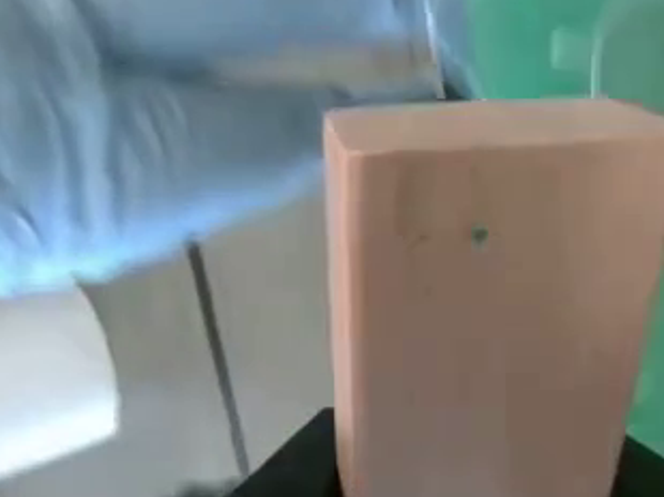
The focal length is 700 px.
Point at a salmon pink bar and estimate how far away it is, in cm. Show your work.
Position in the image: (487, 375)
Opposite edges: (334, 403), (629, 397)
Size in pixels = √((629 - 334)² + (403 - 397)²) = 295 px
Actual size ≈ 3.1 cm
Distance from the camera = focal length × actual size / size in pixels = 700 × 3.1 / 295 = 7.4 cm
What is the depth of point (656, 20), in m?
0.220
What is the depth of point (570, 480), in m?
0.076
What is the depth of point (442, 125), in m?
0.066
